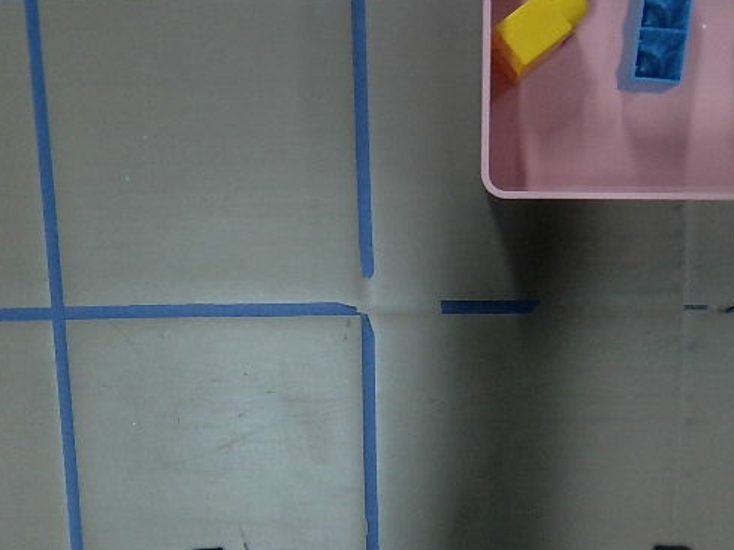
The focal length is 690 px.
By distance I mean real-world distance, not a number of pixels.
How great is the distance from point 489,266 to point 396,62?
0.537ft

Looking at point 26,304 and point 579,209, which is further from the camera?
point 26,304

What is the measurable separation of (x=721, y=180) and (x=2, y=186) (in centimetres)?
53.4

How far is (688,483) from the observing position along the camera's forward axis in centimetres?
52.1

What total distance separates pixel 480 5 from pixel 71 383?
0.421 metres

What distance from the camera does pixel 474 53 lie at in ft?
1.656

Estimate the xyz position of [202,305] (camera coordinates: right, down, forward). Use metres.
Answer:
(-0.126, 0.024, 0.535)

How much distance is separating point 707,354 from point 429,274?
0.218 meters

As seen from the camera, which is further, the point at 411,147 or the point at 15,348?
the point at 15,348

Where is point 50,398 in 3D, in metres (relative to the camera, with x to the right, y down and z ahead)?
(-0.249, 0.097, 0.549)

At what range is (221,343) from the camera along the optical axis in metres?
0.536

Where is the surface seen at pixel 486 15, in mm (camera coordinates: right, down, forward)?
(69, -150, 407)

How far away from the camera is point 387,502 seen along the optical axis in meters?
0.538

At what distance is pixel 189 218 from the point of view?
1.736 feet

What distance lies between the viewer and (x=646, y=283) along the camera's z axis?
1.675 feet

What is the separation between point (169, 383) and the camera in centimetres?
54.2

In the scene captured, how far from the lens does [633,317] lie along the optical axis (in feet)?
1.685

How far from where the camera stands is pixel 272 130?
0.519 m

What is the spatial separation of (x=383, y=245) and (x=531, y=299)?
4.66 inches

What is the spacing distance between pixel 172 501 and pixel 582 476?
32.4 centimetres
